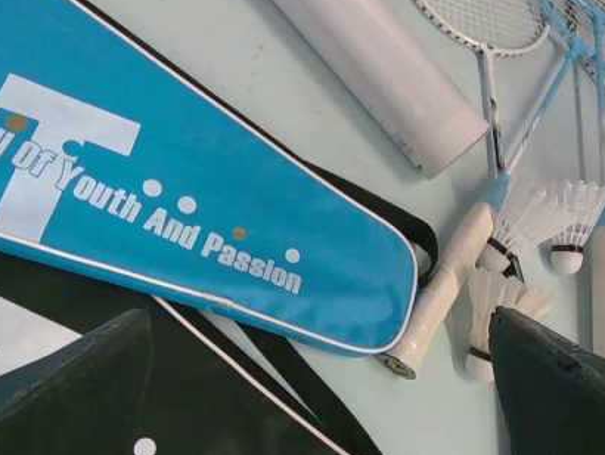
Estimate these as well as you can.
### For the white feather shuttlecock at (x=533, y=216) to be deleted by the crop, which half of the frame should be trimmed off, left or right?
right

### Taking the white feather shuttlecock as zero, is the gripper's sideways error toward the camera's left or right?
left

